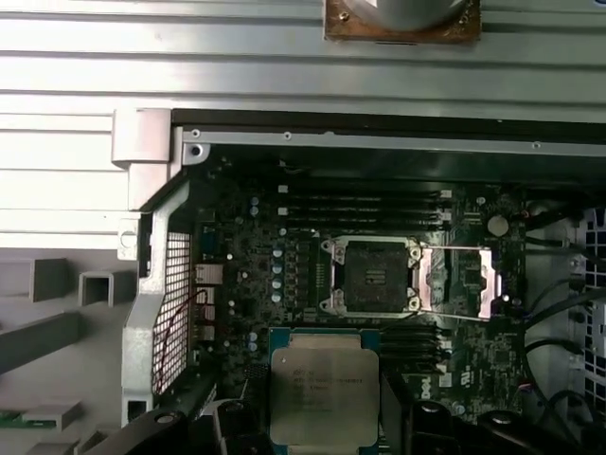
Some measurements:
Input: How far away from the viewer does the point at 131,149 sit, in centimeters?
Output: 20.2 cm
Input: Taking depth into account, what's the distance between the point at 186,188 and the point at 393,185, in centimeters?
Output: 20.5 cm
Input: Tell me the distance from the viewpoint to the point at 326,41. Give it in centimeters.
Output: 38.1 cm
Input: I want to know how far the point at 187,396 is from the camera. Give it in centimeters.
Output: 27.9 cm
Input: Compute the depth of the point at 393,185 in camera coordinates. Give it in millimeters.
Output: 353 mm
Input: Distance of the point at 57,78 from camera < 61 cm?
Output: yes
